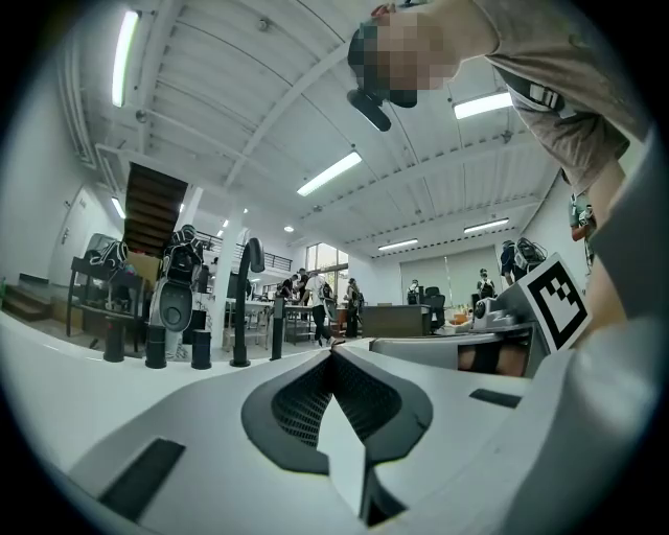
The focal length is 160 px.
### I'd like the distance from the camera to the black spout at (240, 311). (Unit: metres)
0.36 m

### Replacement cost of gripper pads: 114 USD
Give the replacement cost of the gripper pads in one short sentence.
The gripper pads cost 114 USD to replace.

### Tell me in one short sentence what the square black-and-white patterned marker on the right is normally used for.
It is normally used to let a camera track position and orientation.

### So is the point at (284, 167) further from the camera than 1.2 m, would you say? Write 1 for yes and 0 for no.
1

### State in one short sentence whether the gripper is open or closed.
The gripper looks closed, with its fingertips meeting at the far end.

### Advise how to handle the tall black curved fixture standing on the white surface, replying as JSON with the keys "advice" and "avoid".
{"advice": "Approach slowly and touch it gently, keeping the gripper clear of the short black cylinders beside it", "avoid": "Pulling or twisting its curved top with force"}

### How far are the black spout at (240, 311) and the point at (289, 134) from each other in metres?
2.37 m

